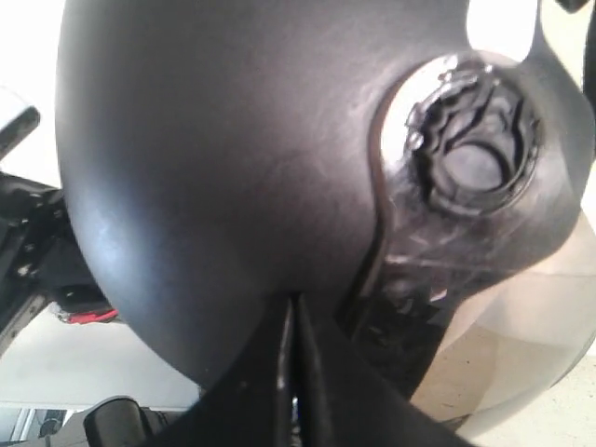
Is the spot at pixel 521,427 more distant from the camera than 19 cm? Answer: yes
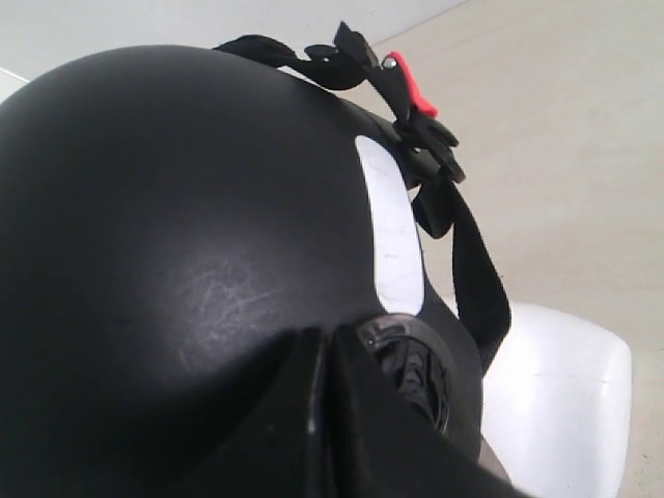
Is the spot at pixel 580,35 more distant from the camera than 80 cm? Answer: no
